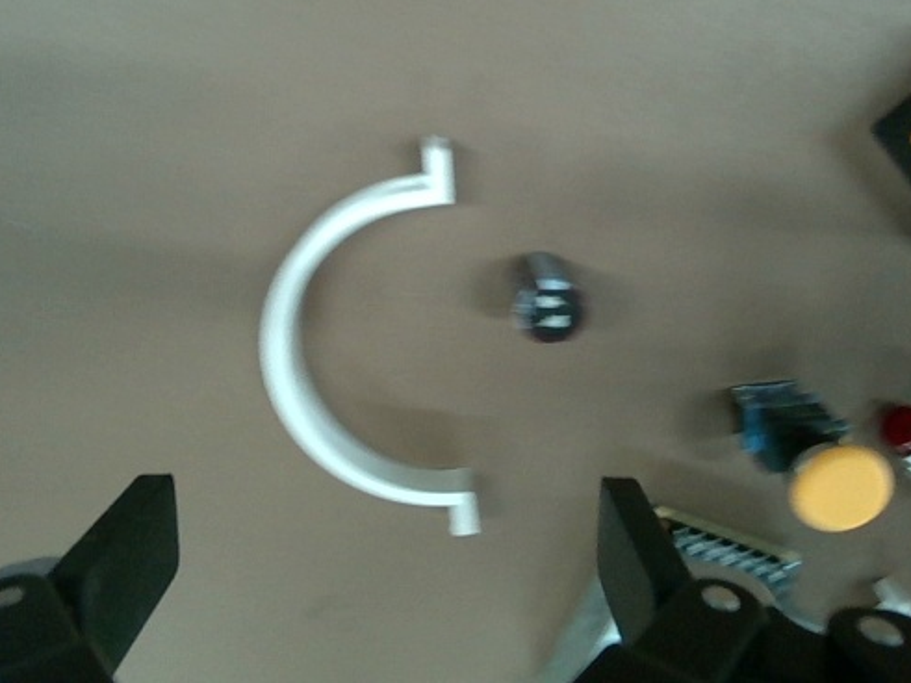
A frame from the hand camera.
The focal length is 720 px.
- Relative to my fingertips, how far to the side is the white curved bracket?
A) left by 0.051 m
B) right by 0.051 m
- A
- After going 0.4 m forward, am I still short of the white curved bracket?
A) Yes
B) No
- B
